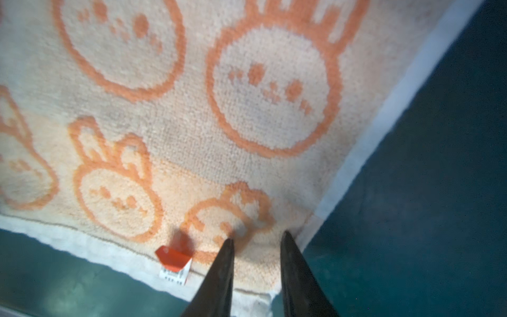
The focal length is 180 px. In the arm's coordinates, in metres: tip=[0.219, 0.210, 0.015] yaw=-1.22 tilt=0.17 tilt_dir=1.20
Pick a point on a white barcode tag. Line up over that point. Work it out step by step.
White barcode tag: pixel (177, 278)
Where the gripper would land: (252, 244)
Gap right in the picture ≈ -0.050 m
Gap up in the picture ≈ -0.035 m
Picture right, in the arm's axes = (cos(yaw), sin(yaw)) = (cos(-1.22), sin(-1.22)) = (0.344, -0.939)
Picture up, in the arm's axes = (-sin(yaw), cos(yaw)) = (0.939, 0.344)
Move = gap right × picture right + gap up × picture up = -0.050 × (0.344, -0.939) + (-0.035) × (0.939, 0.344) = (-0.050, 0.035) m
Target = tip + move = (0.219, 0.210) + (-0.050, 0.035) = (0.169, 0.245) m
Distance to move = √((-0.050)² + 0.035²) = 0.061 m
Lined up before moving (within 0.02 m)? 0.061 ≥ 0.02, so no
